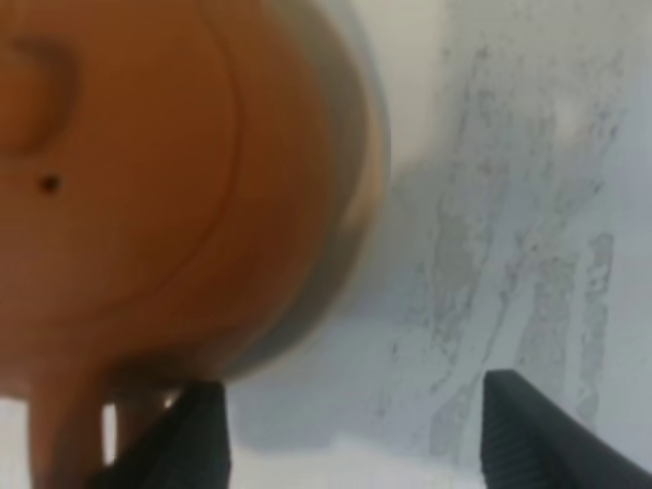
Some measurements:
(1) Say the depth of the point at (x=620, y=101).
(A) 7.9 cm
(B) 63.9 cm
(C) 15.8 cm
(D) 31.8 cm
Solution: (C) 15.8 cm
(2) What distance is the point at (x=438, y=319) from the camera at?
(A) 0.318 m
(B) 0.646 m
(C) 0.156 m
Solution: (C) 0.156 m
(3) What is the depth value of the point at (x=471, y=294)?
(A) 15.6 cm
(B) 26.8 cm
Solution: (A) 15.6 cm
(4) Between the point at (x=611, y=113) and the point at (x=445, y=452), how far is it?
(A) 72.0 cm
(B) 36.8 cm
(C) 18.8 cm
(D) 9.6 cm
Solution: (D) 9.6 cm
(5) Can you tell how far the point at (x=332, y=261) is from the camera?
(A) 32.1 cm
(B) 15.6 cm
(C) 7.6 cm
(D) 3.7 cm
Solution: (B) 15.6 cm
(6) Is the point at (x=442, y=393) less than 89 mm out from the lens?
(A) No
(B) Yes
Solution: (A) No
